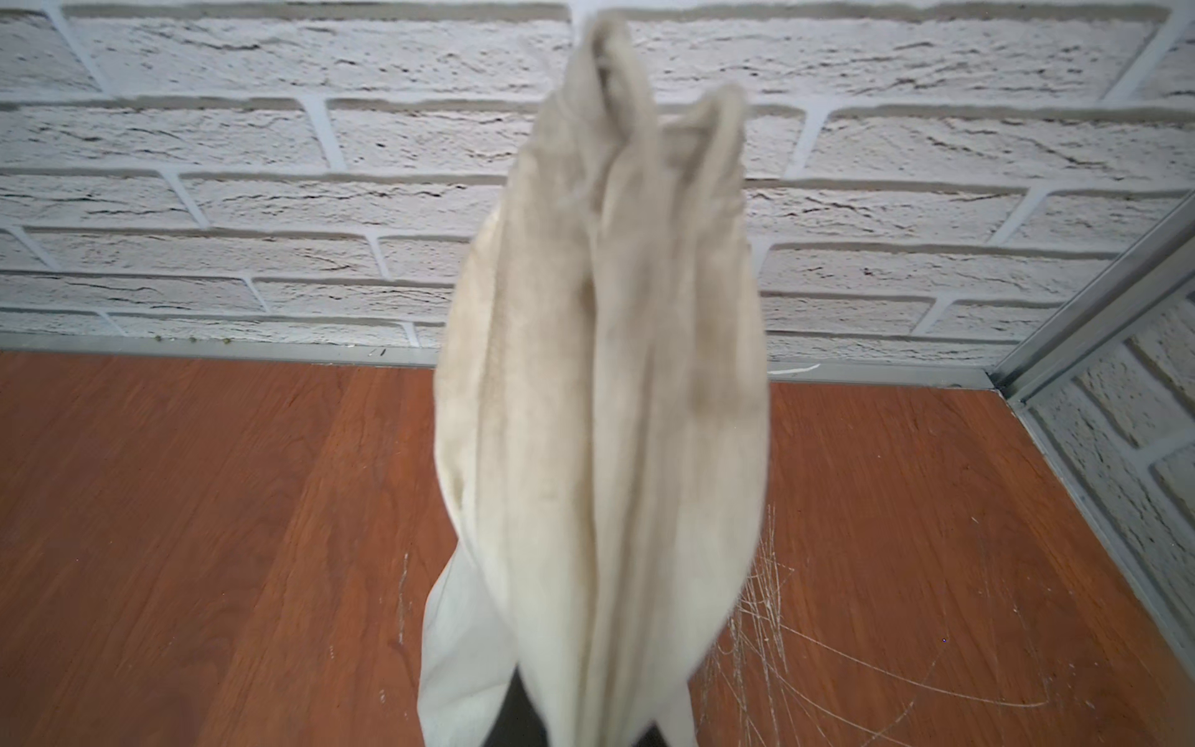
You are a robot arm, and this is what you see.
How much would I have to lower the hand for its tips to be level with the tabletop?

The tips are 208 mm up.

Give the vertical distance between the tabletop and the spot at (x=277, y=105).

Its height is 205 mm.

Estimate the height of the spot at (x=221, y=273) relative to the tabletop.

It's 73 mm up.

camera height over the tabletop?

The camera is at 314 mm.

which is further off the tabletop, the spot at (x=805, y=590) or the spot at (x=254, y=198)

The spot at (x=254, y=198) is higher.

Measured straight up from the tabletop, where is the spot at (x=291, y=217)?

It's 127 mm up.

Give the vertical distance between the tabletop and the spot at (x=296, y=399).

Its height is 0 mm.

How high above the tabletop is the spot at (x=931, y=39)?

Its height is 237 mm.

